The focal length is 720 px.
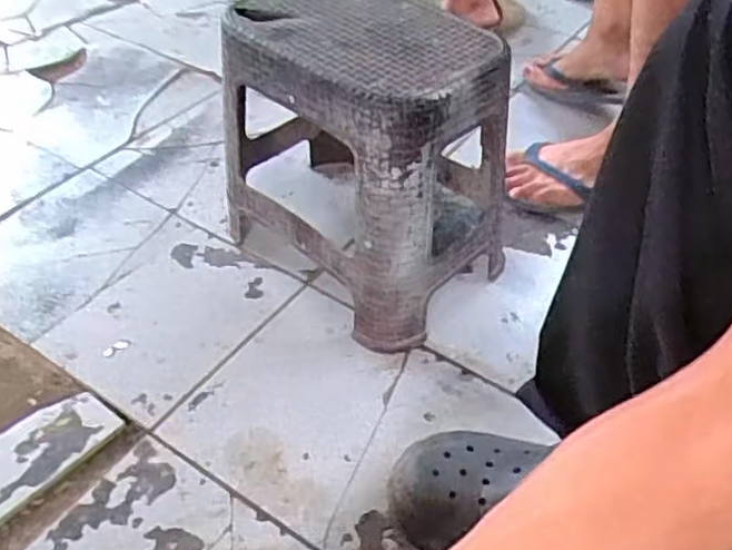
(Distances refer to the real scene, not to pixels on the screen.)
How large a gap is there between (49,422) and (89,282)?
0.635ft

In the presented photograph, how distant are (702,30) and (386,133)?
12.93 inches

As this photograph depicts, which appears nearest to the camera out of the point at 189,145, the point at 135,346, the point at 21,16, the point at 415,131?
the point at 415,131

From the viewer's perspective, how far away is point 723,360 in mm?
297

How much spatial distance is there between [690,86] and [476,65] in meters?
0.347

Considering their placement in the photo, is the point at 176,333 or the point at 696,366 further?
the point at 176,333

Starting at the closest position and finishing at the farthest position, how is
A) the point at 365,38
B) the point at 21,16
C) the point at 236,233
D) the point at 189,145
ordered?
the point at 365,38
the point at 236,233
the point at 189,145
the point at 21,16

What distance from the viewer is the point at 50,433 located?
2.400 feet

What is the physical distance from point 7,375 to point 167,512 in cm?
25.4

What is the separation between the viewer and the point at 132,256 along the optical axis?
2.967ft

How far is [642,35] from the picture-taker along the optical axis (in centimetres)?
80.2

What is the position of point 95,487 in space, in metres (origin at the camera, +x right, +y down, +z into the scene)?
(-0.252, 0.197, 0.691)

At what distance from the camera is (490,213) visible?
34.82 inches

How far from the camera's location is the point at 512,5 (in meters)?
1.302

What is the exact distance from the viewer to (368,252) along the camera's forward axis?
0.736 meters

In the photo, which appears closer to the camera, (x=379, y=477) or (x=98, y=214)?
(x=379, y=477)

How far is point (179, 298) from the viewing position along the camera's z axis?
2.814 feet

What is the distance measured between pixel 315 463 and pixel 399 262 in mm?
215

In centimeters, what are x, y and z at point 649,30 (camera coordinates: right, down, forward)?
(32.4, -28.0, 79.8)

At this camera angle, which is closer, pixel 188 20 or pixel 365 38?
pixel 365 38

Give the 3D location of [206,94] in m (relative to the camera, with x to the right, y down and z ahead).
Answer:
(-0.258, -0.294, 1.168)

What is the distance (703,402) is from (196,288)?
667 mm

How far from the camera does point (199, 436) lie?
723 millimetres
